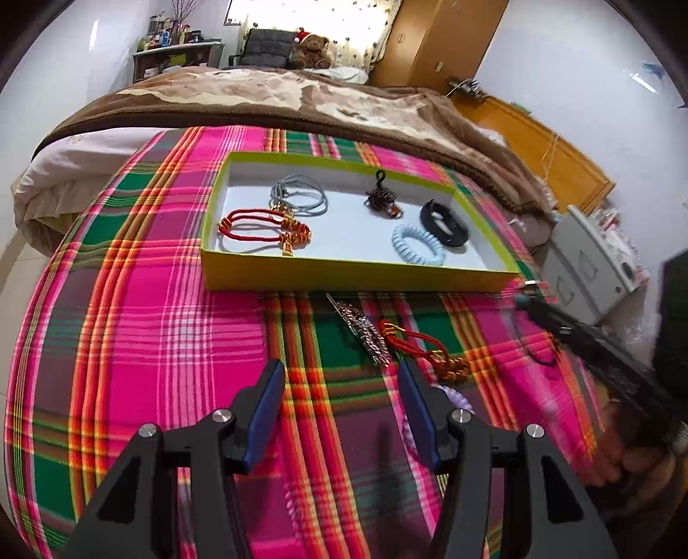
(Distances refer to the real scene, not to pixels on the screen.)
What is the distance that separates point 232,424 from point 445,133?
1.442m

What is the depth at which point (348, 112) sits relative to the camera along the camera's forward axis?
78.9 cm

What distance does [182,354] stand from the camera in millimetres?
125

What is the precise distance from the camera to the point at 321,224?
221 mm

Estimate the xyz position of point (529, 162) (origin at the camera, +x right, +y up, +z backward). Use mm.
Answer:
(1054, 744, -1051)

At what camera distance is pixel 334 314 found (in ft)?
0.563

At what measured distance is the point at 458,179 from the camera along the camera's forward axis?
1.372ft

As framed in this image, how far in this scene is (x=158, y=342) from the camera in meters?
0.123

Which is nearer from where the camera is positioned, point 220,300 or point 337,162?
point 220,300

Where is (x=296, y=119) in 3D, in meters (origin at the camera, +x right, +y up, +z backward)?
(-0.087, 0.356, -0.443)

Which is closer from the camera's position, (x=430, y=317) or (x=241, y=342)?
(x=241, y=342)

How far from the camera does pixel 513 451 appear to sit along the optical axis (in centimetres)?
6.1

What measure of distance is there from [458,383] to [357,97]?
1.381 meters

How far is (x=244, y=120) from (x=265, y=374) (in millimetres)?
511

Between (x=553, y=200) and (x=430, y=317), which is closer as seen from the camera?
(x=430, y=317)

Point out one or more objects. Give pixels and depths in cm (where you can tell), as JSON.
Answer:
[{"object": "brown blanket", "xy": [266, 97], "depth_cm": 65.7}, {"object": "wooden wardrobe", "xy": [434, 39]}]

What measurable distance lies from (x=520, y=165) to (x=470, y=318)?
1001 millimetres

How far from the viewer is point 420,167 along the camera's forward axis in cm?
39.5
